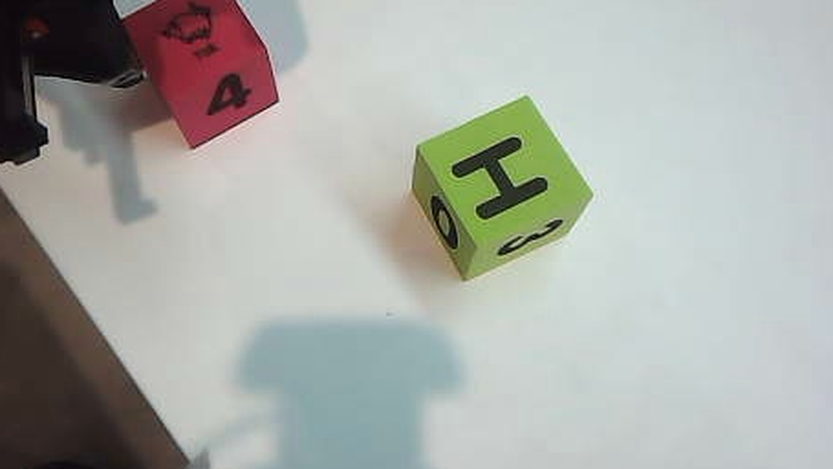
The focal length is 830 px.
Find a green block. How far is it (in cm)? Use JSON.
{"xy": [500, 189], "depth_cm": 33.0}
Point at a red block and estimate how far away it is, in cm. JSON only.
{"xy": [200, 50], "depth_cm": 36.6}
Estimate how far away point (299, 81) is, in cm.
41.3
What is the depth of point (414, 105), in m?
0.402
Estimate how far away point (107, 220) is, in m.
0.395
